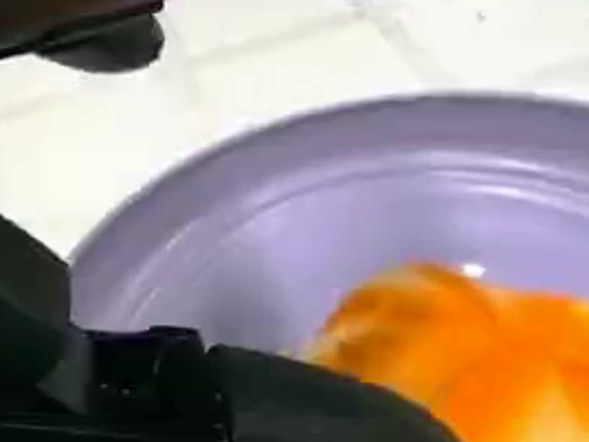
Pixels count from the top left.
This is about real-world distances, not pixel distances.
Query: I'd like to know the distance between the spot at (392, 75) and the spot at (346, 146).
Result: 9.4 centimeters
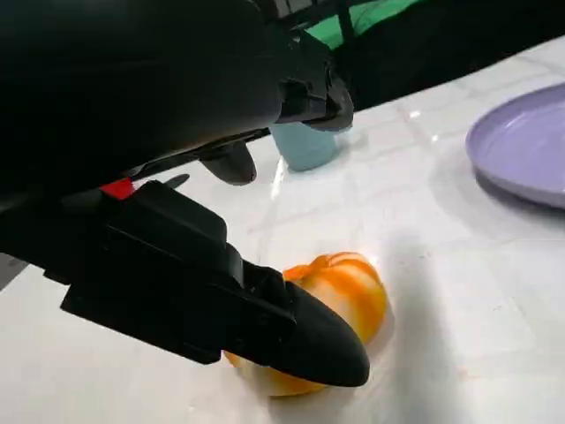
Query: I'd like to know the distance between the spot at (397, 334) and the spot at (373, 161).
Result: 23.9 centimeters
